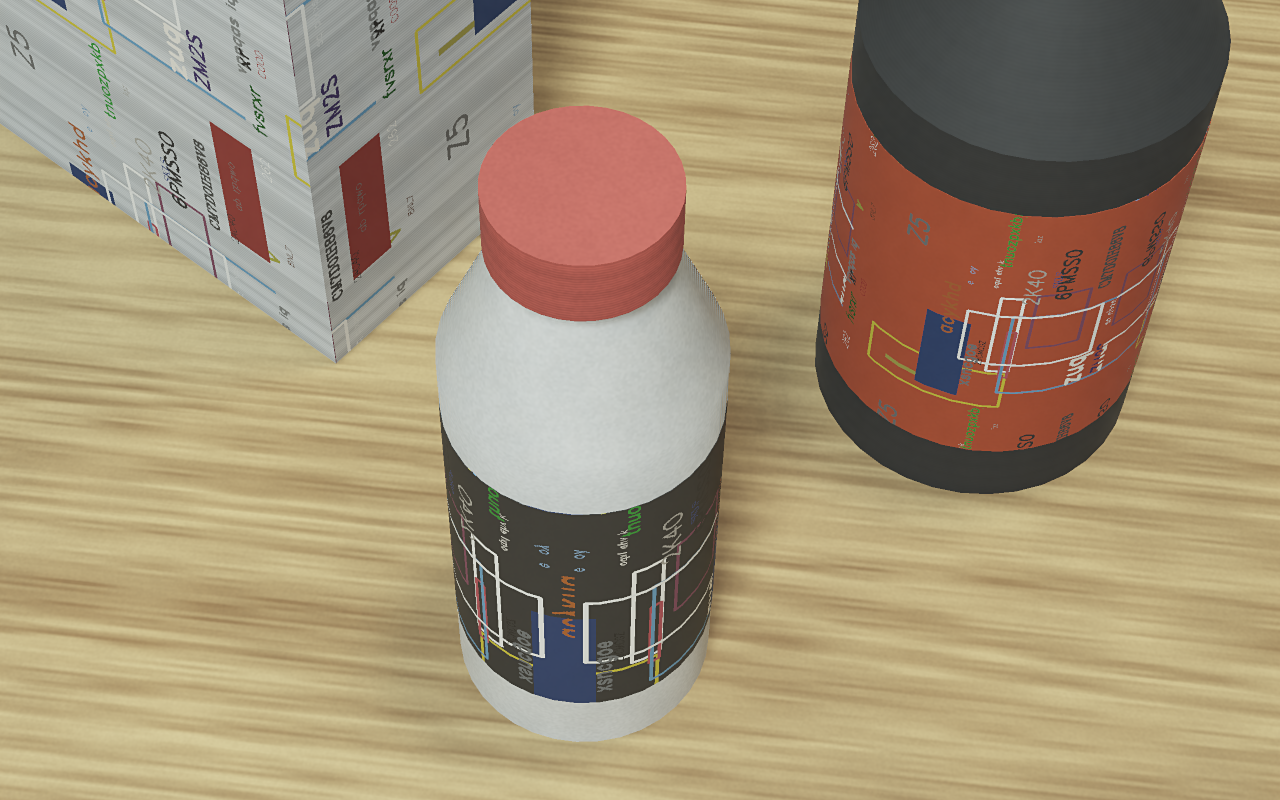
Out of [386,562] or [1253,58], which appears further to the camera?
[1253,58]

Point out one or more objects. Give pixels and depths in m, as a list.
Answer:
- bottle [583,429]: 0.368 m

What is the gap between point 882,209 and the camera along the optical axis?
1.401ft

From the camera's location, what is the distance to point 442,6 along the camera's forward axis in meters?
0.450

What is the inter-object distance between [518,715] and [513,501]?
72mm

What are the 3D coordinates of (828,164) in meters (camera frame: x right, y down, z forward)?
(0.040, -0.050, 0.525)

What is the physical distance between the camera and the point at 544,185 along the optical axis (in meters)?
0.353

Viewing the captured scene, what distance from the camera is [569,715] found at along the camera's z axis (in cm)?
43.7

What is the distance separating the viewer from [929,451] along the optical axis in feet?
1.539

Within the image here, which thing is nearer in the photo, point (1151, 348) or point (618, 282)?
point (618, 282)

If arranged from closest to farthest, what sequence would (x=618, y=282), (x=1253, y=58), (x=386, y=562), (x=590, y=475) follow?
(x=618, y=282)
(x=590, y=475)
(x=386, y=562)
(x=1253, y=58)

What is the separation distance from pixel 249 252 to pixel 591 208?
0.496 feet

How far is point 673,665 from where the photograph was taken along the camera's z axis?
43.5 cm

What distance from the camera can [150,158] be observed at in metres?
0.486

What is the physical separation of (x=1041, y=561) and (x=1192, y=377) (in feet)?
0.182

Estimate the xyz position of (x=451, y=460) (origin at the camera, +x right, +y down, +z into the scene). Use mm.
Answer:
(-30, 10, 394)

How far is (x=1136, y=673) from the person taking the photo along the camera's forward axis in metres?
0.455
